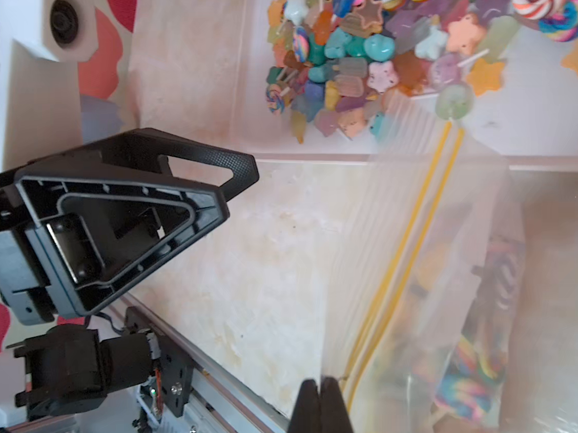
Operator: Along the viewing direction, how far away is point (74, 178) in mm?
Robot: 134
Operator: From this vantage point, how far off is point (251, 360) in mm?
Robot: 364
Operator: I need to know: is point (158, 41) over 780 millimetres from the camera?
Robot: no
Operator: Can you tell how far point (481, 68) is from the camera in mm?
Robot: 207
Operator: Does point (519, 73) or point (228, 21) sit farther from the camera?
Robot: point (228, 21)
Operator: From the camera, how far is point (548, 87) in mm?
Robot: 184
